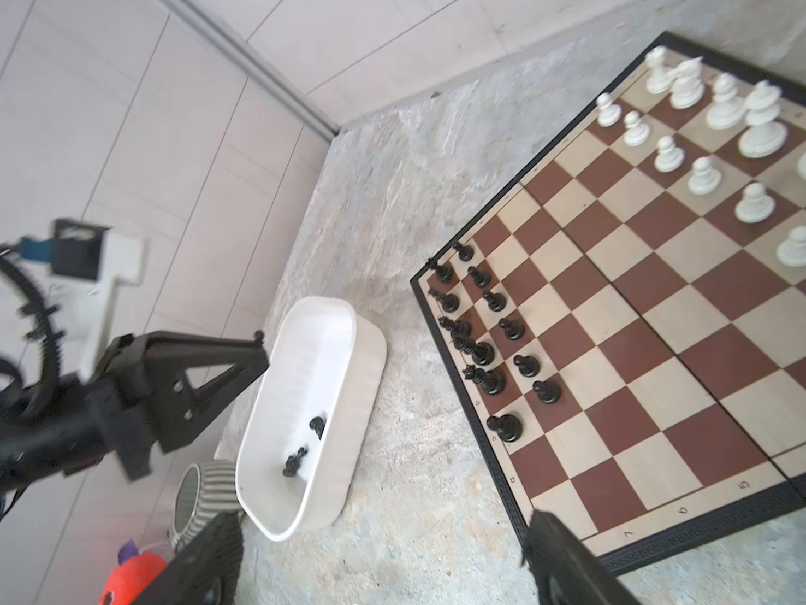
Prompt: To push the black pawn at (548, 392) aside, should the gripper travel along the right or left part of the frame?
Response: Right.

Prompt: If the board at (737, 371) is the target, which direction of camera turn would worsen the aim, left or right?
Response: Left.

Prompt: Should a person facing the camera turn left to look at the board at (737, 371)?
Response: Yes.

